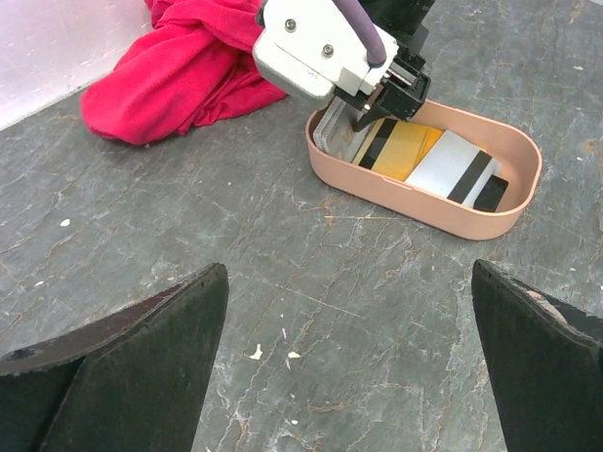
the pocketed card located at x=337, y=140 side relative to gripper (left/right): left
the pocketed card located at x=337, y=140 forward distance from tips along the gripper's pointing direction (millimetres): 187
